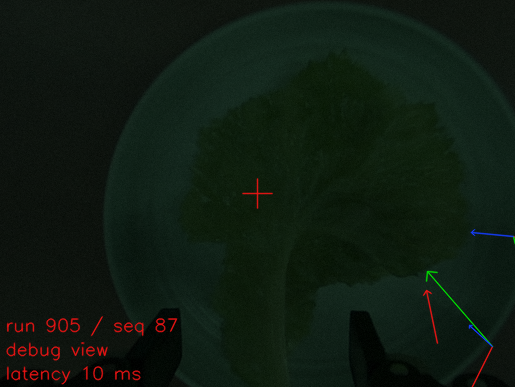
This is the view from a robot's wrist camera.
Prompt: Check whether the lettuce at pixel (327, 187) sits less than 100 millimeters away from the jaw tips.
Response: Yes

